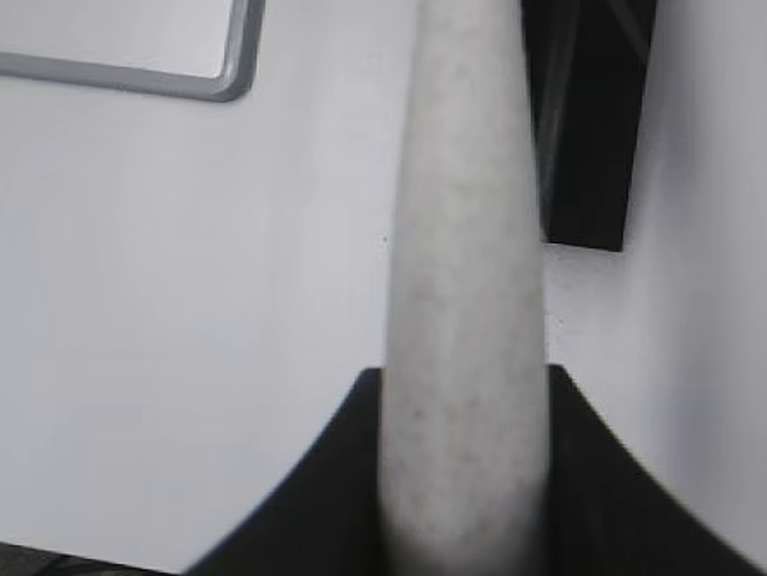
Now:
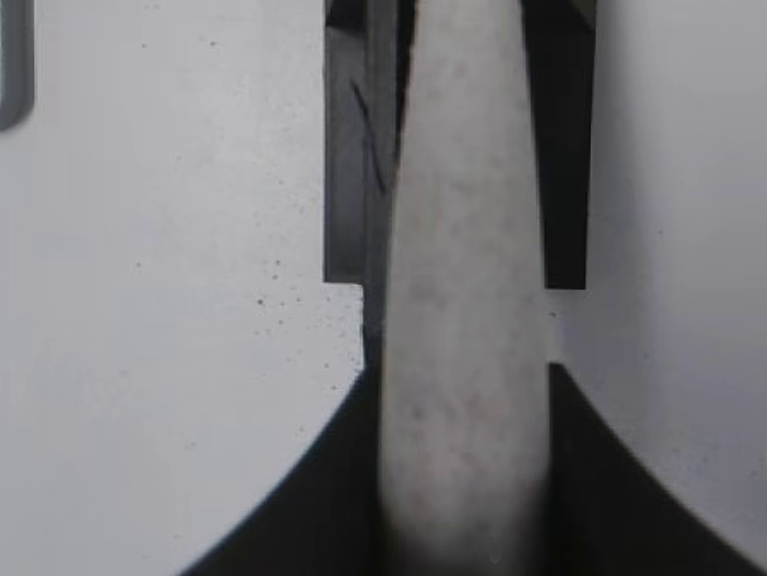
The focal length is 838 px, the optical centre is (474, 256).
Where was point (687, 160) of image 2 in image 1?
[703, 165]
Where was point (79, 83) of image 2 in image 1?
[284, 73]
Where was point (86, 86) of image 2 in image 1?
[288, 76]
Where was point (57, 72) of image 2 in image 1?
[270, 65]
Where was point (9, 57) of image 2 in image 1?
[241, 51]
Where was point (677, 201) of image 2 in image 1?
[693, 194]
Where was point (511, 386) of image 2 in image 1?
moved
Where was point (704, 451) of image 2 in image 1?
[699, 385]
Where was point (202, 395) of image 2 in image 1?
[334, 301]
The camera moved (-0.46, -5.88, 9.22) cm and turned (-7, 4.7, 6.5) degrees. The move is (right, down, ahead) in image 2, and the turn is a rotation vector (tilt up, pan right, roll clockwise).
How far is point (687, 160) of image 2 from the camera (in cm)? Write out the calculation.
Same point in image 1: (703, 165)
Lens distortion: small
With the camera's turn undone = (703, 165) rotated by (7, -4.7, -6.5) degrees = (617, 41)
Disparity in y = 41 - 160 = -119 px
Pixels from centre = 41 - 256 = -215 px
Depth = (focal length * move down - pixels from centre * move ahead) / disparity = (838 * (-5.88) - (-215) * 9.22) / (-119) = (-4927.44 - (-1982.3)) / (-119) = -2945.14 / (-119) = 24.7 cm
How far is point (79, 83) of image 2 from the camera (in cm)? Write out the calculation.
Same point in image 1: (284, 73)
Lens distortion: small
With the camera's turn undone = (284, 73) rotated by (7, -4.7, -6.5) degrees = (175, -15)
Disparity in y = -15 - 83 = -98 px
Pixels from centre = -15 - 256 = -271 px
Depth = (focal length * move down - pixels from centre * move ahead) / disparity = (838 * (-5.88) - (-271) * 9.22) / (-98) = (-4927.44 - (-2498.62)) / (-98) = -2428.82 / (-98) = 24.8 cm
